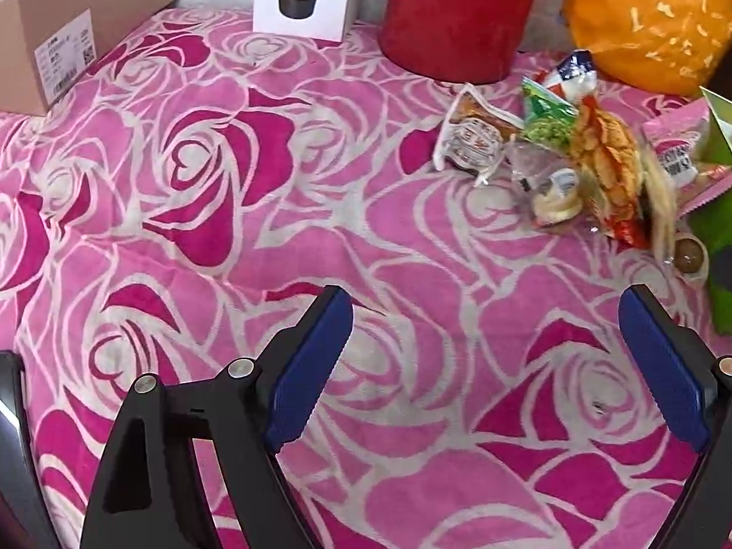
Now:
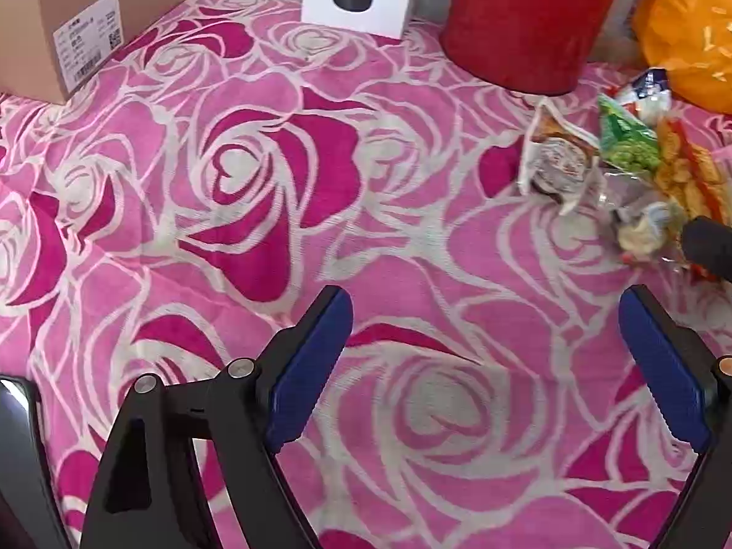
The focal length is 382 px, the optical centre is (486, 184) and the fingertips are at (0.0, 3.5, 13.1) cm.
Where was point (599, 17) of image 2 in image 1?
[525, 6]
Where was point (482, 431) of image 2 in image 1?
[392, 380]
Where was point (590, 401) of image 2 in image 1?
[501, 357]
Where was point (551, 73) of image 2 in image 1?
[480, 63]
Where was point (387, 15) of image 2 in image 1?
[328, 20]
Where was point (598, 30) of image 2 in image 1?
[526, 19]
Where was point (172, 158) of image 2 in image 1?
[138, 154]
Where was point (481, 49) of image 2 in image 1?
[414, 45]
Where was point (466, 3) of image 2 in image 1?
[399, 3]
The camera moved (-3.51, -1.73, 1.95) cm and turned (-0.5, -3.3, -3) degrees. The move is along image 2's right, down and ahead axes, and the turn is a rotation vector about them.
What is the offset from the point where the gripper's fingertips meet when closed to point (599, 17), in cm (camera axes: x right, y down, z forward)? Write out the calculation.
In image 1: (525, 6)
Lens distortion: too large to triangulate
Depth ≈ 28.9 cm
Right of the camera ≈ 9.6 cm
Down from the camera ≈ -14.0 cm
Offset = (right, down, depth) − fingertips = (9.6, -14.0, 28.9) − (0.0, 3.5, 13.1) = (9.6, -17.5, 15.8) cm
If I closed now, would that point be between the fingertips? no
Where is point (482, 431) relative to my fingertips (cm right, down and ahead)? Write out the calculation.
In image 1: (392, 380)
Lens distortion: too large to triangulate
Depth ≈ 13.0 cm
Right of the camera ≈ -0.1 cm
Down from the camera ≈ 9.9 cm
Offset = (right, down, depth) − fingertips = (-0.1, 9.9, 13.0) − (0.0, 3.5, 13.1) = (-0.1, 6.4, -0.1) cm
If I closed now, would that point be between the fingertips? no
